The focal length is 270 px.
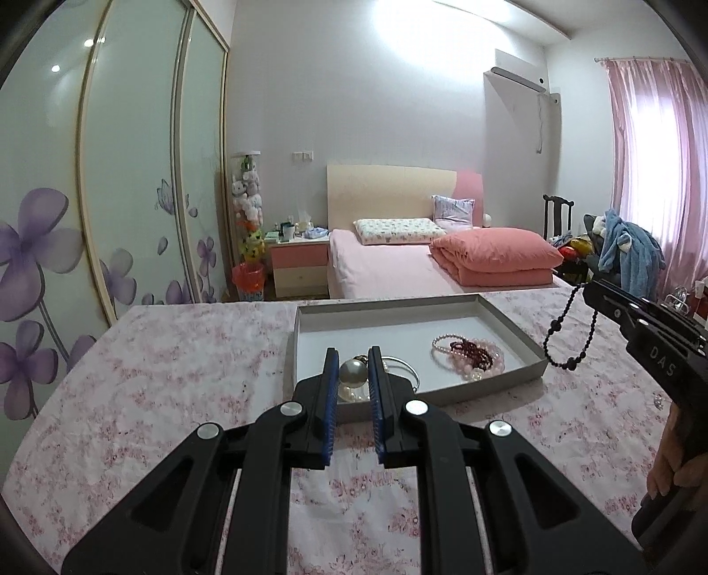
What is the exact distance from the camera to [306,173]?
2.159 m

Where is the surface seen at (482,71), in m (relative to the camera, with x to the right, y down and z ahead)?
(1.332, -2.235, 1.912)

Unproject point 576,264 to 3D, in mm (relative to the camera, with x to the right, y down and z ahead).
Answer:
(2079, -214, 1902)

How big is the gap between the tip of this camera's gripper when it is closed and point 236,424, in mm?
205

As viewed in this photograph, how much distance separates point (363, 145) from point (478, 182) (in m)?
1.162

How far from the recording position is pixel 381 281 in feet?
4.585

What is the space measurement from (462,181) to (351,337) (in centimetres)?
240.3

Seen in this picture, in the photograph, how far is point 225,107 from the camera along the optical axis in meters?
1.787

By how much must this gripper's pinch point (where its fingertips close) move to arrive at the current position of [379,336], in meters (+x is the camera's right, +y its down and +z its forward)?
(0.041, 0.039, 0.281)

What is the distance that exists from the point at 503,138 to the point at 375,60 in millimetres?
1514

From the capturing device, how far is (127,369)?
29.6 centimetres

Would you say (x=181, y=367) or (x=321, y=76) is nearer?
(x=181, y=367)

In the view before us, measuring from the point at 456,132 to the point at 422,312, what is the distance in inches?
96.44

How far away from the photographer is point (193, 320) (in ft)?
1.459

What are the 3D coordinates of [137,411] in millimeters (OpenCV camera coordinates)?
(-267, 154, 232)

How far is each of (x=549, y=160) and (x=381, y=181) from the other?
2.192 meters

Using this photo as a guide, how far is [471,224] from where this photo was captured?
233.1 centimetres

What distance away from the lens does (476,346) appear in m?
0.362

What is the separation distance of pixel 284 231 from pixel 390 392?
2152mm

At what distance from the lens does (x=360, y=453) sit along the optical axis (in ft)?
0.744

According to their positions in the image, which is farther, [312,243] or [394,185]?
[394,185]

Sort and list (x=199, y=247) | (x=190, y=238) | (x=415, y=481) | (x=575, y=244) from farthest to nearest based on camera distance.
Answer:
(x=575, y=244), (x=199, y=247), (x=190, y=238), (x=415, y=481)

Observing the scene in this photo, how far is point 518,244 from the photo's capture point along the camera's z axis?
130.5 cm

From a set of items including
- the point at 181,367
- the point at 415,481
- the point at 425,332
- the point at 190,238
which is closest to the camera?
the point at 415,481

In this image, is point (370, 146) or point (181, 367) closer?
point (181, 367)

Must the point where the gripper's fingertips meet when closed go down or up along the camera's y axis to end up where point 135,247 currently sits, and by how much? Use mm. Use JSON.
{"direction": "up", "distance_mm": 213}

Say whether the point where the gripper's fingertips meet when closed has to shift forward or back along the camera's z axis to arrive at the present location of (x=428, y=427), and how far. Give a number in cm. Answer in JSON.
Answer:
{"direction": "back", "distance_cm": 6.6}
